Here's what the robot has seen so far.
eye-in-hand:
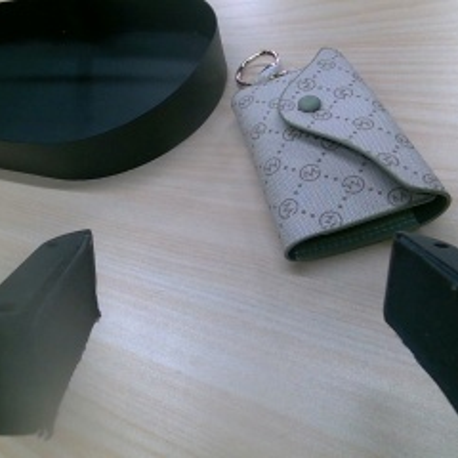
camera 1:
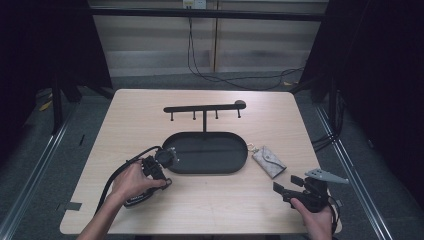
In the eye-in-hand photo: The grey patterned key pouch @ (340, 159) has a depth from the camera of 17.1 centimetres.
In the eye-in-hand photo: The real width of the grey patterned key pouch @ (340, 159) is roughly 6.1 centimetres.
